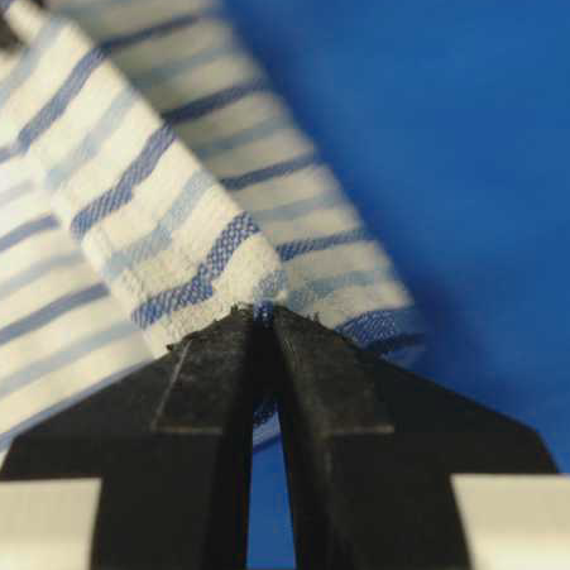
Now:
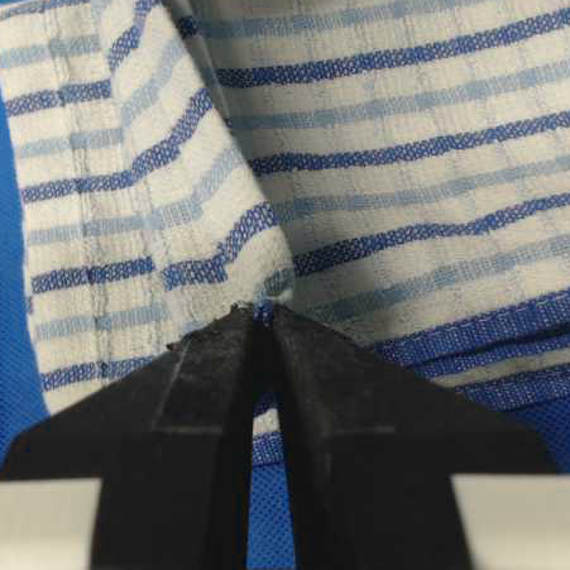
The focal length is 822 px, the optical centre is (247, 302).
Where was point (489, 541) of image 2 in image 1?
on the gripper
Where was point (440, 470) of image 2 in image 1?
on the gripper
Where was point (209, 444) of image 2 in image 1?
on the gripper
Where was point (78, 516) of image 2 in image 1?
on the gripper
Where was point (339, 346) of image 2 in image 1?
on the gripper
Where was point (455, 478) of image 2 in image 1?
on the gripper
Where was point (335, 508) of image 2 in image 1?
on the gripper
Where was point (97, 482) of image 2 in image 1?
on the gripper
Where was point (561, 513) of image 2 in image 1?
on the gripper
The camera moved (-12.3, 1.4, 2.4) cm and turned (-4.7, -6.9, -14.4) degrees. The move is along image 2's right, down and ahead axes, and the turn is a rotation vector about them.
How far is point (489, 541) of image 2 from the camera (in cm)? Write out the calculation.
Match in image 1: it moves with the camera, so can't triangulate
Depth ≈ 7.7 cm
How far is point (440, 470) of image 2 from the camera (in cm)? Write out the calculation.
Match in image 1: it moves with the camera, so can't triangulate
Depth ≈ 8.0 cm
